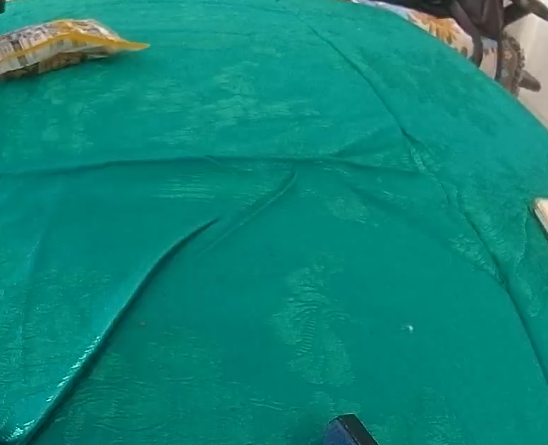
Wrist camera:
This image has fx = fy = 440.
Estimate the extra distance from the camera to point [404, 63] compared with point [147, 123].
6 inches.
please estimate depth for point [430, 169]
9 inches.
If I'm looking through this camera, how far away is point [367, 309]?
6 inches.
Quick one: point [427, 215] or point [317, 32], which is farther out from the camera?
Point [317, 32].
